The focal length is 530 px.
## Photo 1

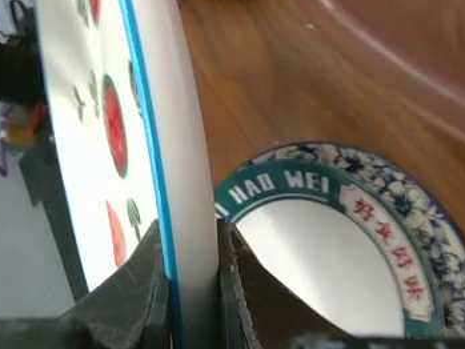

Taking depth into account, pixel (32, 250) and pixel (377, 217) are 40 cm apart.
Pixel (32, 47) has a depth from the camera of 58 cm.
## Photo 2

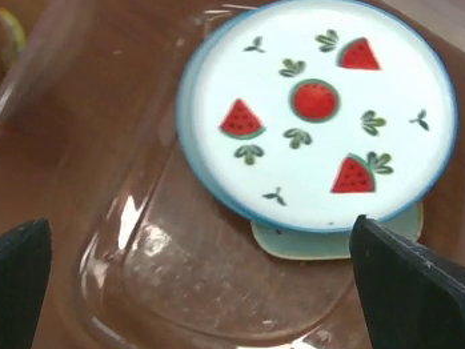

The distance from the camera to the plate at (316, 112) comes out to 43 cm.
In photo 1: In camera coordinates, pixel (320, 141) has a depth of 34 cm.
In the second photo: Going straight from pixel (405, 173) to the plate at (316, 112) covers 8 cm.
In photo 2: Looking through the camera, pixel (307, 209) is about 40 cm away.
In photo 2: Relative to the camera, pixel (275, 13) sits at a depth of 45 cm.
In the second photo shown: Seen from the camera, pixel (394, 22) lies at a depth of 44 cm.
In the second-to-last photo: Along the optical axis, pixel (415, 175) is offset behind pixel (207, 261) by 23 cm.
